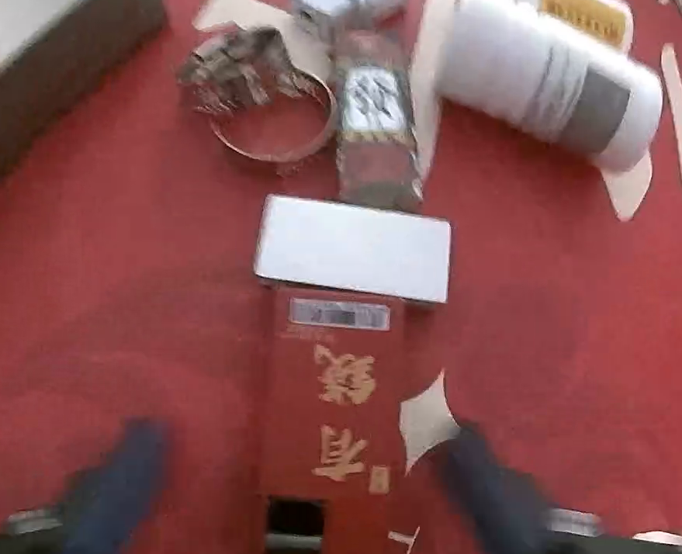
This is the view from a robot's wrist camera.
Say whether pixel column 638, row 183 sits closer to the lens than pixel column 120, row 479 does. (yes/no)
No.
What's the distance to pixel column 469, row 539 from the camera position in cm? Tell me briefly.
I'd estimate 10.4 centimetres.
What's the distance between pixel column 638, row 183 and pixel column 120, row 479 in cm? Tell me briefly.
Somewhere around 17.1 centimetres.
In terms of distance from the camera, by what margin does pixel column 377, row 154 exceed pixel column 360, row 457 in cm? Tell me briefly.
It's 2.1 centimetres farther away.
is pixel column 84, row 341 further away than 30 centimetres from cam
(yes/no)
No.
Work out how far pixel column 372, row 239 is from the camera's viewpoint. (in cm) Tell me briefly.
Maybe 11.3 centimetres.
